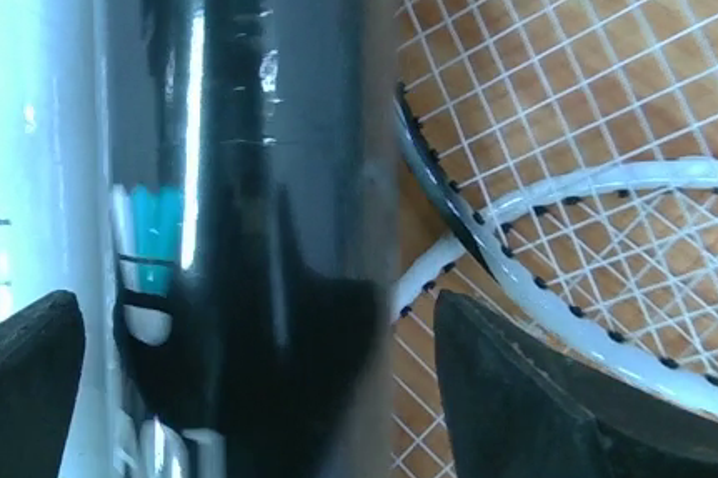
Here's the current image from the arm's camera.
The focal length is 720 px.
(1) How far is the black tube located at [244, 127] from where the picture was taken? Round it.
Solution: The z-distance from the camera to the black tube located at [244, 127] is 5in.
